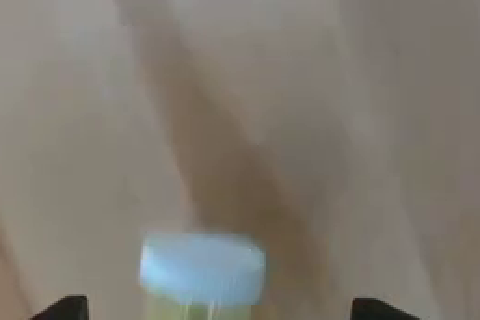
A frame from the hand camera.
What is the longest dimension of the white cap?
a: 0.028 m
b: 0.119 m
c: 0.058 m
a
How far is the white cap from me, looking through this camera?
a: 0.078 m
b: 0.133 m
b
